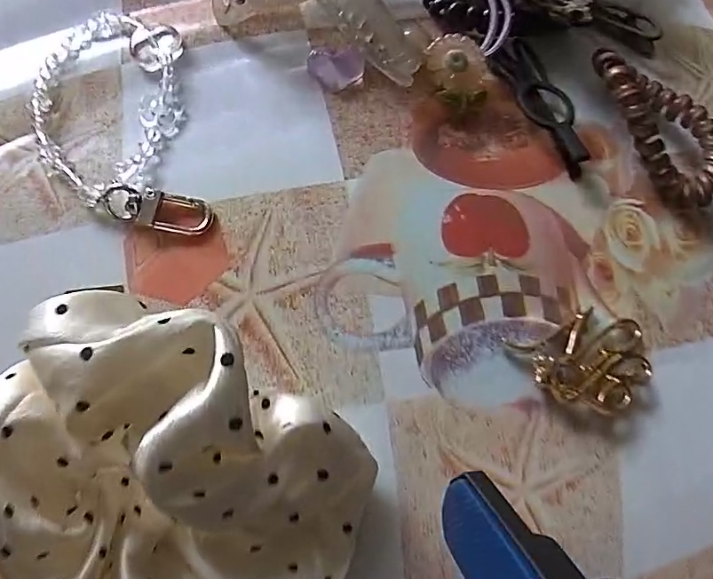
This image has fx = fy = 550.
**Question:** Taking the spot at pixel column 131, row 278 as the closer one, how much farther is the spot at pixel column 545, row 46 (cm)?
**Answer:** 2.7 cm

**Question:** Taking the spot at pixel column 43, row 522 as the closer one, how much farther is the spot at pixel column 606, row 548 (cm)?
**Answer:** 4.3 cm

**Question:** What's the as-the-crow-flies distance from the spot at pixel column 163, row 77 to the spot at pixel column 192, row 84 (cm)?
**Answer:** 1.1 cm

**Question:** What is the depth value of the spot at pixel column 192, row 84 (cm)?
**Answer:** 16.6 cm

